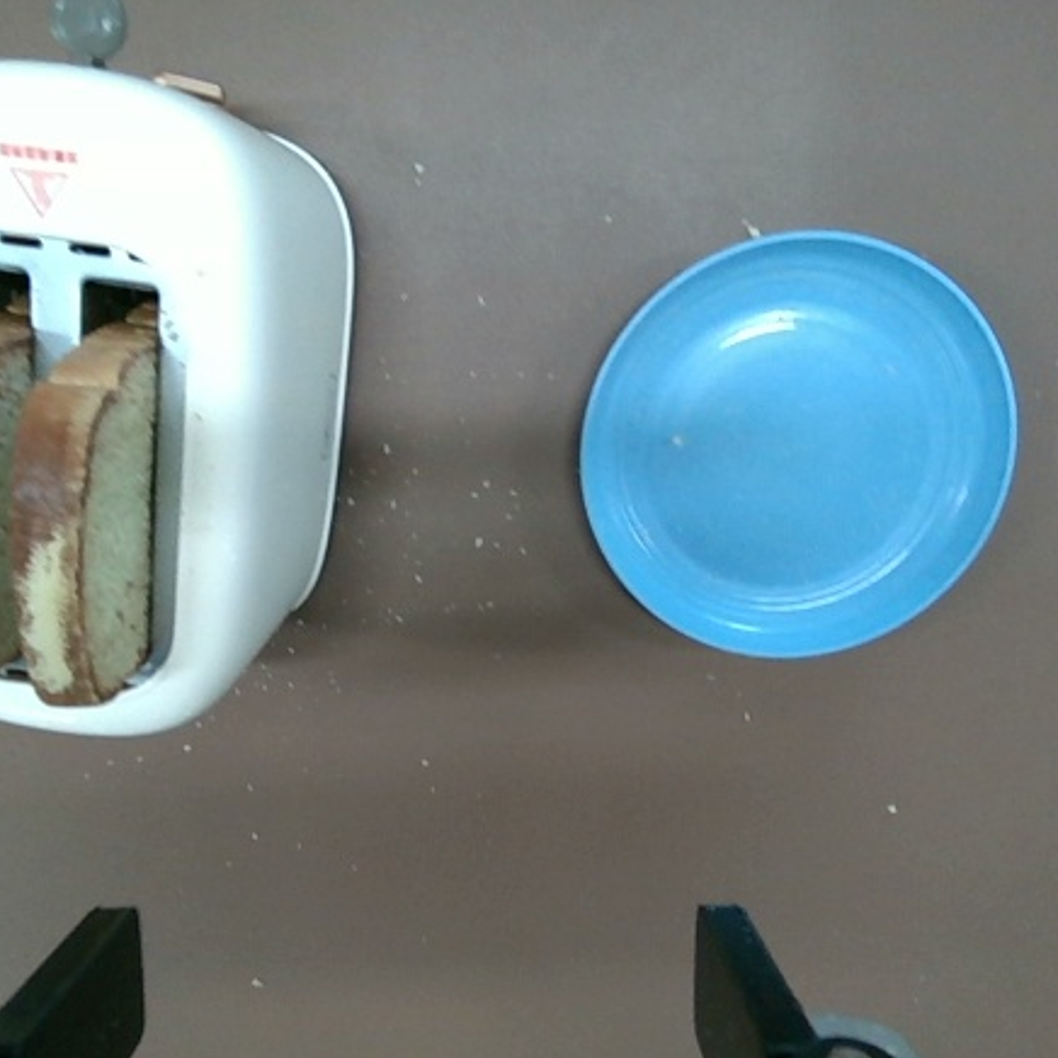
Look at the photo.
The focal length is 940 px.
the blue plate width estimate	19.7cm
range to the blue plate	44.9cm
